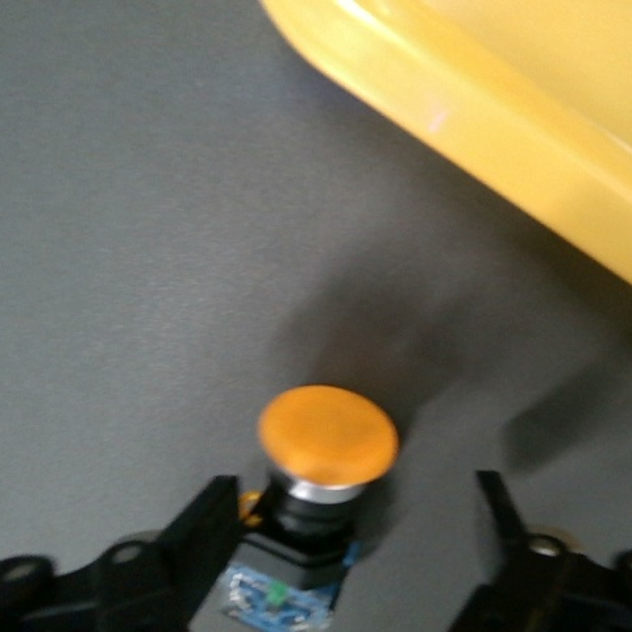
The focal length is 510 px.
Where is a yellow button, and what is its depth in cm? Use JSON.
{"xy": [328, 435], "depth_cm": 14.1}
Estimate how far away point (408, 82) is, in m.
0.105
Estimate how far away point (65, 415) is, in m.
0.169
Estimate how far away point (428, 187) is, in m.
0.137
